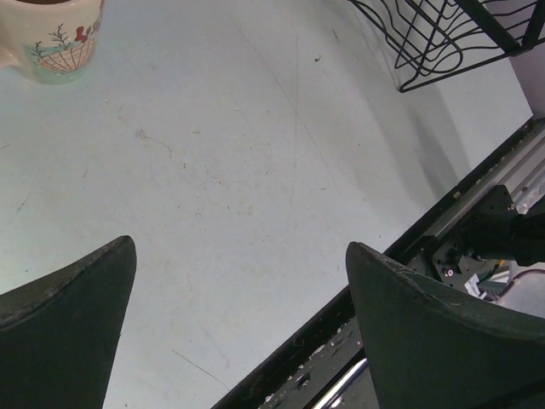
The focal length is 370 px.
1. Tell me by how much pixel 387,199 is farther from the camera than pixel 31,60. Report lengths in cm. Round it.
Subtracting the depth of pixel 31,60 from that of pixel 387,199 gives 23 centimeters.
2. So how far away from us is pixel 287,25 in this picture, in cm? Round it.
Relative to the camera, pixel 287,25 sits at a depth of 44 centimeters.
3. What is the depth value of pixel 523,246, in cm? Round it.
The z-distance from the camera to pixel 523,246 is 46 centimeters.
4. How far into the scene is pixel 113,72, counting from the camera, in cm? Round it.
The distance between the lens and pixel 113,72 is 34 centimeters.
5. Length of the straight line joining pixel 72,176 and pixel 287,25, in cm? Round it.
The vector from pixel 72,176 to pixel 287,25 has a length of 30 centimeters.
